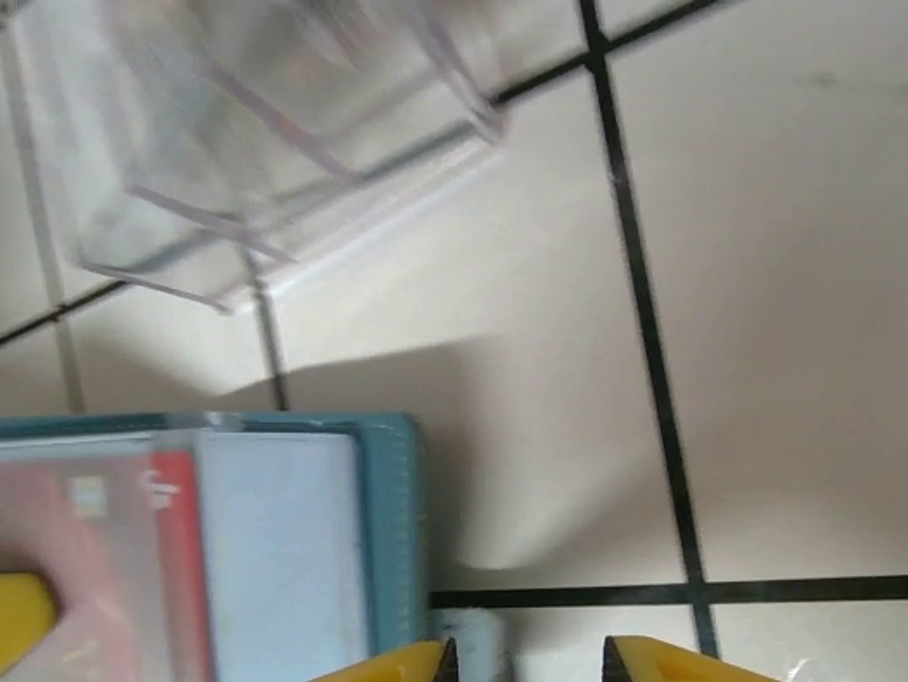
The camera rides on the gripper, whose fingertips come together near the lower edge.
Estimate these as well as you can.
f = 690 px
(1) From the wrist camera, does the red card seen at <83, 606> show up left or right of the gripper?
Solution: left
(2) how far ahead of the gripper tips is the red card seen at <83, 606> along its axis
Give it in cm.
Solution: 6.7 centimeters
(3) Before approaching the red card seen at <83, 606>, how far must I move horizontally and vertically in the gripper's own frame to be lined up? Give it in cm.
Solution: left: 11.4 centimeters / down: 4.8 centimeters
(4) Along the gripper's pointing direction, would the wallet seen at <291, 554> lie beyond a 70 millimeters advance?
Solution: no
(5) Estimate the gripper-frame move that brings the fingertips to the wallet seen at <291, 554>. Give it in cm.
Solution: left: 5.2 centimeters / down: 2.1 centimeters / forward: 5.4 centimeters
